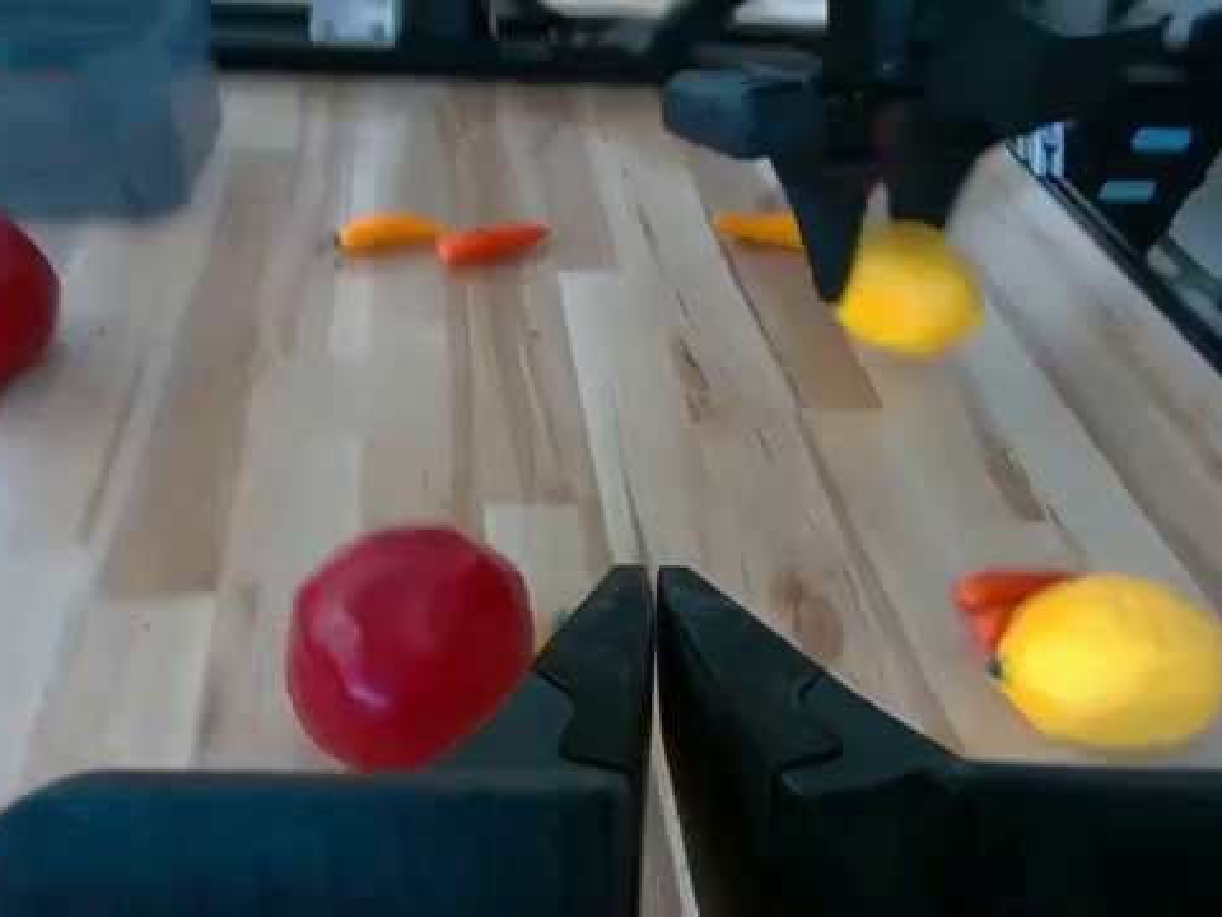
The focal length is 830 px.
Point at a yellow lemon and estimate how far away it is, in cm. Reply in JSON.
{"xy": [1113, 673], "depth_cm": 23.3}
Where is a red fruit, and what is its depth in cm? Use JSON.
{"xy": [411, 627], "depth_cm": 20.3}
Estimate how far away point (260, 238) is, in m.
0.397
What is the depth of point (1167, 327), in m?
0.417
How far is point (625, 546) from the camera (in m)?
0.295
